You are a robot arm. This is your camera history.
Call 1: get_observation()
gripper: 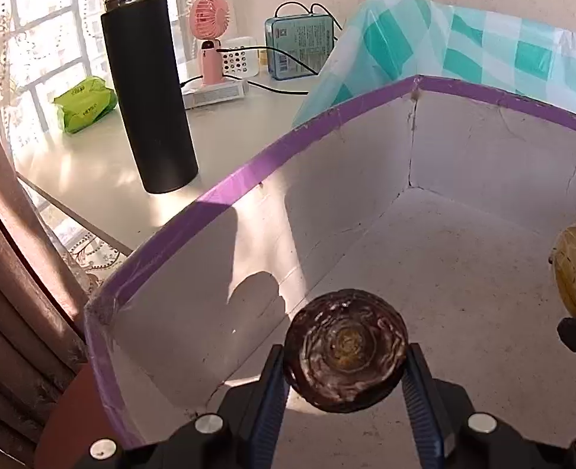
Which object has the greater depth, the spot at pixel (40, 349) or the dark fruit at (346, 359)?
The spot at pixel (40, 349).
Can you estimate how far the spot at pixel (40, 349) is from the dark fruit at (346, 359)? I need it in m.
Roughly 0.627 meters.
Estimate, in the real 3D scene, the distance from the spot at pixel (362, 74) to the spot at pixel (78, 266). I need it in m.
Roughly 0.822 meters.
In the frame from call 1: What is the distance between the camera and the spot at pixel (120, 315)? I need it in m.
Roughly 0.141 meters.
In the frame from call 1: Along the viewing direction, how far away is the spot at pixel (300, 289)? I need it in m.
Roughly 0.261 meters.
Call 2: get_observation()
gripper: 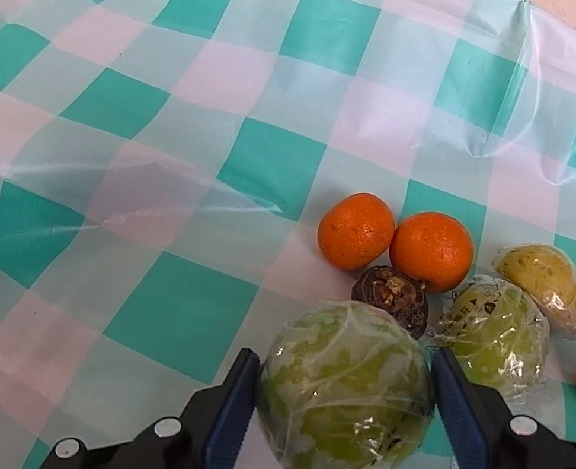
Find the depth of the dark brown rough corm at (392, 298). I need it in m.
Roughly 0.156 meters.
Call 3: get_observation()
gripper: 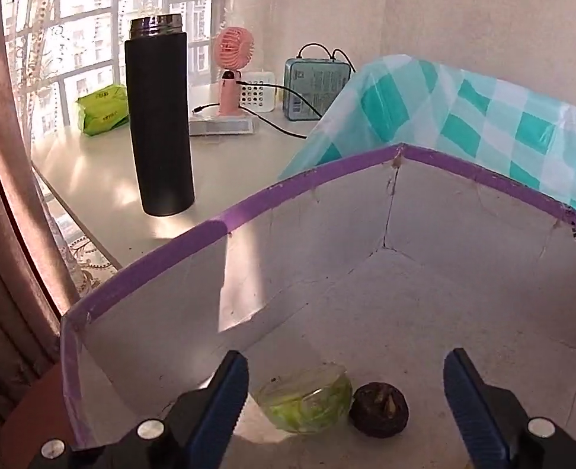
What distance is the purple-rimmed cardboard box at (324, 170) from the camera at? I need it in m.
Roughly 0.271 meters.
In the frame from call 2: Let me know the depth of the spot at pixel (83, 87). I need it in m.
Roughly 0.206 meters.
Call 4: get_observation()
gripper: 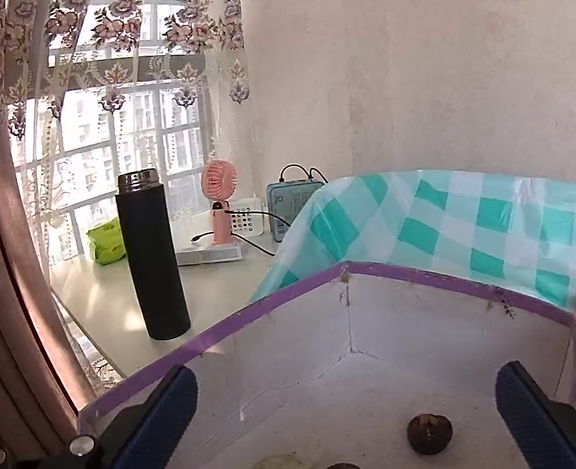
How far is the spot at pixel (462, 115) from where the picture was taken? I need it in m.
Roughly 0.903 meters.
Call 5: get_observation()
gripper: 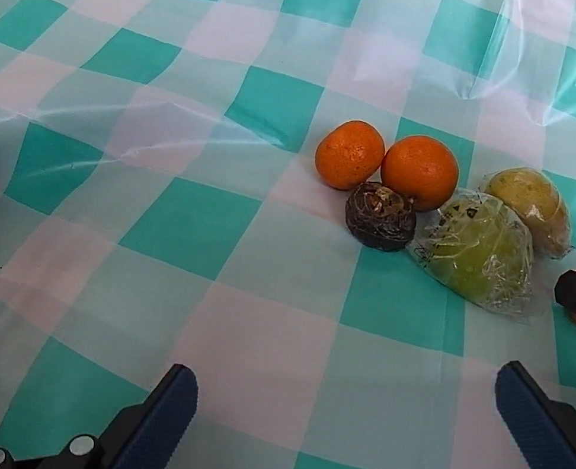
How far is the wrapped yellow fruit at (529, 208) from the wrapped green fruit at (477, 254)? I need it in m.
Roughly 0.047 meters.
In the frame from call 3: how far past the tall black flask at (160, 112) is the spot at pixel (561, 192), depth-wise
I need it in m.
Roughly 0.083 meters.
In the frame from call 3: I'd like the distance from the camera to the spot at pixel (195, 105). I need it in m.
Roughly 0.817 meters.
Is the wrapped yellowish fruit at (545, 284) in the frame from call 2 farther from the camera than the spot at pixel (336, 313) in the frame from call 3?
No.
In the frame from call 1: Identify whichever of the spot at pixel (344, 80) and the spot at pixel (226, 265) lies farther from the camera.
The spot at pixel (344, 80).
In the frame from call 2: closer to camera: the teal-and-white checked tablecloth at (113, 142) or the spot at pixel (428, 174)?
The teal-and-white checked tablecloth at (113, 142).
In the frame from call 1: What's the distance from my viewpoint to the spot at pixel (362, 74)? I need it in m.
Roughly 0.299 meters.
